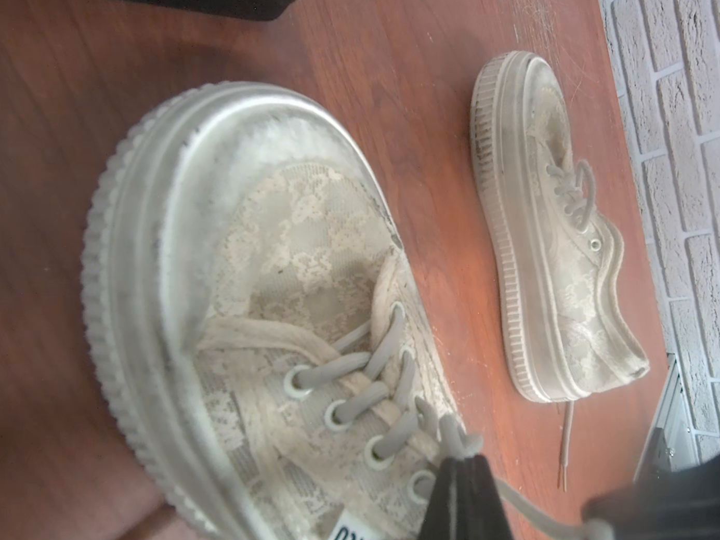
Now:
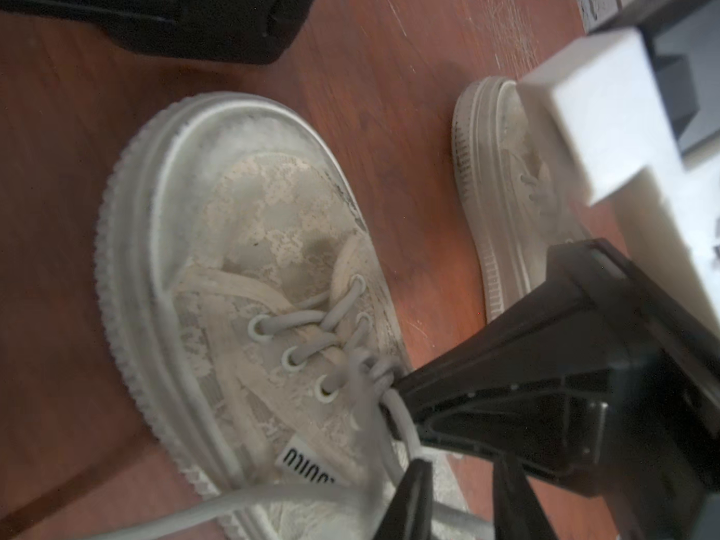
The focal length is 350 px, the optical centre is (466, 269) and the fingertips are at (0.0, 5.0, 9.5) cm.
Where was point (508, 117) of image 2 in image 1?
[535, 99]
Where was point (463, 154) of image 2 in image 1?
[484, 138]
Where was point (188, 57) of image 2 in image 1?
[168, 6]
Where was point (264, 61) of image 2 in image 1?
[265, 17]
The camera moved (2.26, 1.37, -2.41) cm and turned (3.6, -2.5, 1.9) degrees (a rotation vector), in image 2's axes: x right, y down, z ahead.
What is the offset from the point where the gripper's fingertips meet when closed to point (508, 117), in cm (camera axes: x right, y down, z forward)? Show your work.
In image 1: (535, 99)
Lens distortion: small
Without the rotation = (535, 99) rotated by (-3.6, 2.5, -1.9) degrees = (544, 122)
Disparity in x = 544 - 508 = 36 px
Pixels from centre = 544 - 466 = 78 px
Depth = (focal length * move right - pixels from centre * move ahead) / disparity = (350 * 2.26 - 78 * (-2.41)) / 36 = (791 - (-187.98)) / 36 = 978.98 / 36 = 27.2 cm
Right of the camera: about 3.3 cm
Down from the camera: about -11.1 cm
Offset = (right, down, depth) - fingertips = (3.3, -11.1, 27.2) - (0.0, 5.0, 9.5) = (3.3, -16.1, 17.7) cm
Between the fingers? no
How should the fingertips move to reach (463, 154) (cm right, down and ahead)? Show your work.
In image 1: (484, 138)
Lens distortion: small
Without the rotation = (484, 138) rotated by (-3.6, 2.5, -1.9) degrees = (495, 161)
Disparity in x = 495 - 463 = 32 px
Pixels from centre = 495 - 466 = 29 px
Depth = (focal length * move right - pixels from centre * move ahead) / disparity = (350 * 2.26 - 29 * (-2.41)) / 32 = (791 - (-69.89)) / 32 = 860.89 / 32 = 26.9 cm
Right of the camera: about -0.2 cm
Down from the camera: about -8.3 cm
Offset = (right, down, depth) - fingertips = (-0.2, -8.3, 26.9) - (0.0, 5.0, 9.5) = (-0.2, -13.3, 17.4) cm
Between the fingers? no
